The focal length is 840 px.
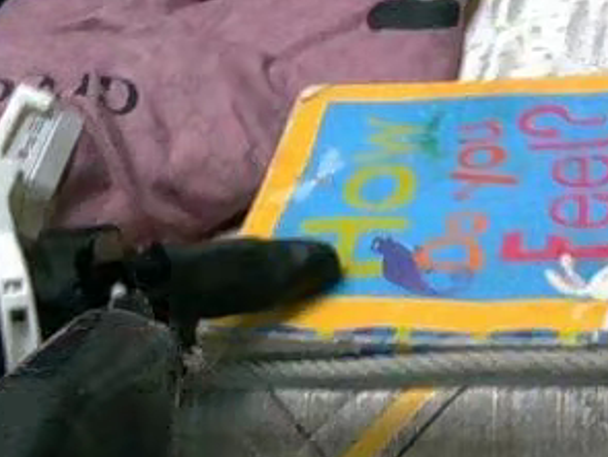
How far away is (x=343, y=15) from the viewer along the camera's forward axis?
0.522 m

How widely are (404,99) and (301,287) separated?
14.3 centimetres

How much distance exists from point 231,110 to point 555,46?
18.4cm

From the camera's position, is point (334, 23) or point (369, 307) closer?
point (369, 307)

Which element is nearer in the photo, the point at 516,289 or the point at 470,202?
the point at 516,289

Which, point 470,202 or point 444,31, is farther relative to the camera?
point 444,31

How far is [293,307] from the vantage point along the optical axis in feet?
1.070

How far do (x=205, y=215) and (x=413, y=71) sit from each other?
140 millimetres

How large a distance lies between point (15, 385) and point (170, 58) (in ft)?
1.266

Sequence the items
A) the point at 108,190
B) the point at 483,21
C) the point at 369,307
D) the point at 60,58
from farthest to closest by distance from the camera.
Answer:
the point at 483,21 > the point at 60,58 > the point at 108,190 > the point at 369,307

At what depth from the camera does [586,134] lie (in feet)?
1.216

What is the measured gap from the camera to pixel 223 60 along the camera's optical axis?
44.9cm

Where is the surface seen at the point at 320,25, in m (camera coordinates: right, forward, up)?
(0.011, 0.519, 0.122)

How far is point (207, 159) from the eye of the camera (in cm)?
40.9

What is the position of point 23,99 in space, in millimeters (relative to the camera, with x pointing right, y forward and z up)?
(-102, 326, 46)

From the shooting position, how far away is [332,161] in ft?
1.289

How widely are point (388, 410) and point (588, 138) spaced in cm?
16.2

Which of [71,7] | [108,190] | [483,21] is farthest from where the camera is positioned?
[71,7]

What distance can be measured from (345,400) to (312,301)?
44mm

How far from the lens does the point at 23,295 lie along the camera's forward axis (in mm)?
276

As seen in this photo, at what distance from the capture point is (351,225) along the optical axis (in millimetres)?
355

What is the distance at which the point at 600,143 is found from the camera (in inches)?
14.27

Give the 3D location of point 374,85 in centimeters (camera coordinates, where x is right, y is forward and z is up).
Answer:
(3.7, 43.6, 7.3)
